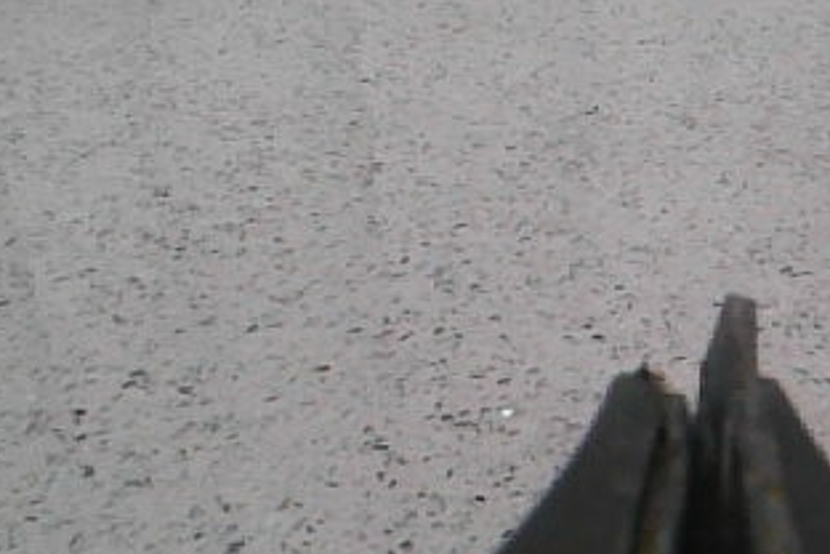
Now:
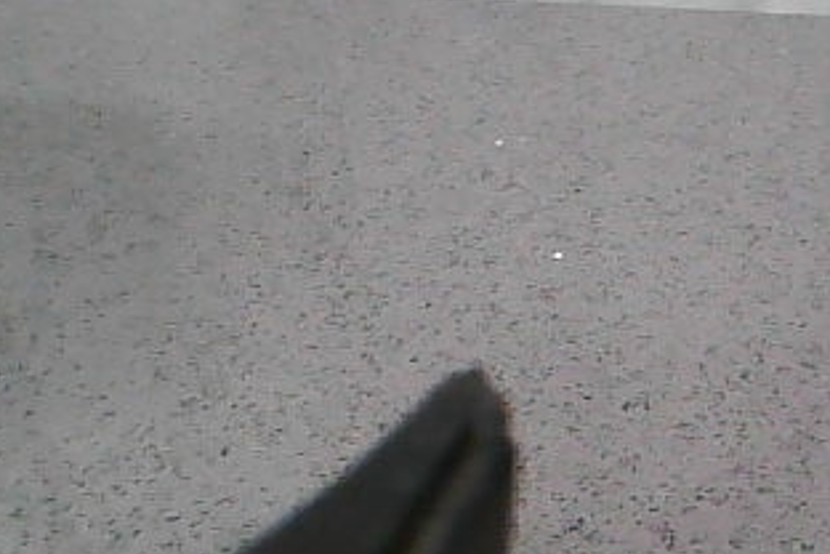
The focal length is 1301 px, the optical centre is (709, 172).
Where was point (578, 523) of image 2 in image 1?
[593, 122]
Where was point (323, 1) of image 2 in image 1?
out of view
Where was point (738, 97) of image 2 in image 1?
out of view
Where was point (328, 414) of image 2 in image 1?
[331, 45]
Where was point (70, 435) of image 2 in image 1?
[60, 47]
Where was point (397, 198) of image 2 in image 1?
out of view
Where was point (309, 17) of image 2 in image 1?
out of view
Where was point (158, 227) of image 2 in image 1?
out of view
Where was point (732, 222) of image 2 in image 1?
out of view
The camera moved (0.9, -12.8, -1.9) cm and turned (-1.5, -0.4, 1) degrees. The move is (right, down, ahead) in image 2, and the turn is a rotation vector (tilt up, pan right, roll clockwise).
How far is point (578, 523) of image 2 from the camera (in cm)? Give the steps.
In image 1: (593, 122)
Lens distortion: small
Without the rotation = (593, 122) rotated by (1.5, 0.4, -1) degrees = (601, 90)
Parallax in y = 90 - 523 = -433 px
Pixels from centre = 90 - 172 = -82 px
Depth = (focal length * move down - pixels from centre * move ahead) / parallax = (1301 * (-12.8) - (-82) * (-1.9)) / (-433) = (-16652.8 - 155.8) / (-433) = -16808.6 / (-433) = 38.8 cm
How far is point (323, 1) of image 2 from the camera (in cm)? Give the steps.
In image 1: out of view, so can't triangulate
Depth by eye: about 75.7 cm
